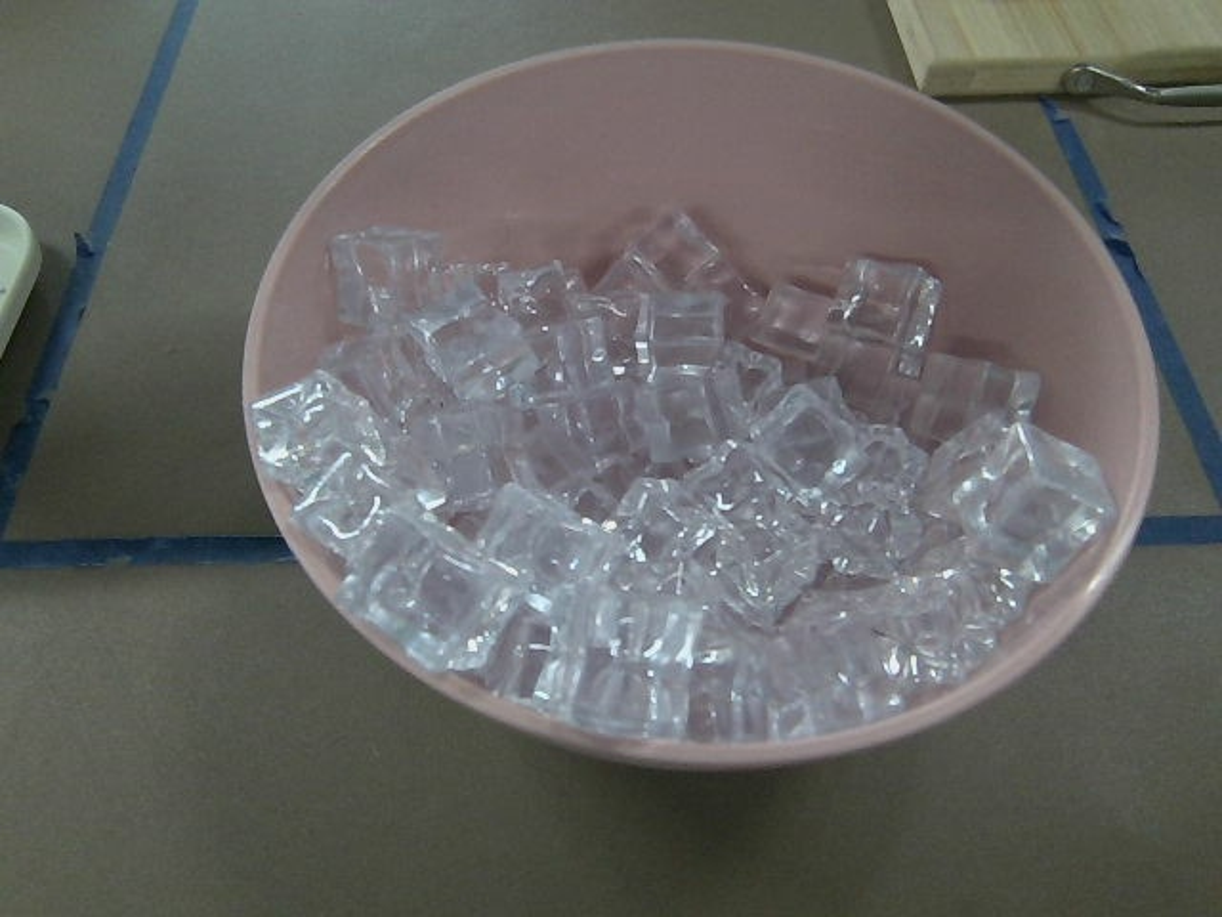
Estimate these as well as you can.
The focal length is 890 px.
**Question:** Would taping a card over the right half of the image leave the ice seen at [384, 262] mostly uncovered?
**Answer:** yes

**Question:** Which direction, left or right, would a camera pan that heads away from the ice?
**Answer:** right

